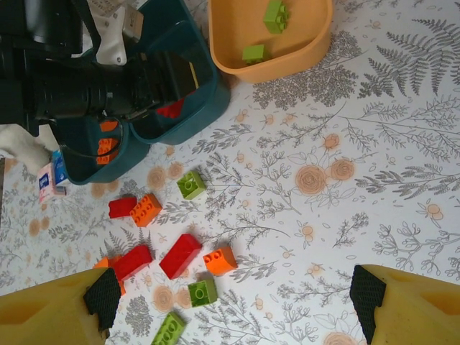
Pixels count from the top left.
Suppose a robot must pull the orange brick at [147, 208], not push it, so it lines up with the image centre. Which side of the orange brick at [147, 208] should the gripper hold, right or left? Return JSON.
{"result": "right"}
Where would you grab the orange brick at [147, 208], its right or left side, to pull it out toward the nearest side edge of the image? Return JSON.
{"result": "left"}
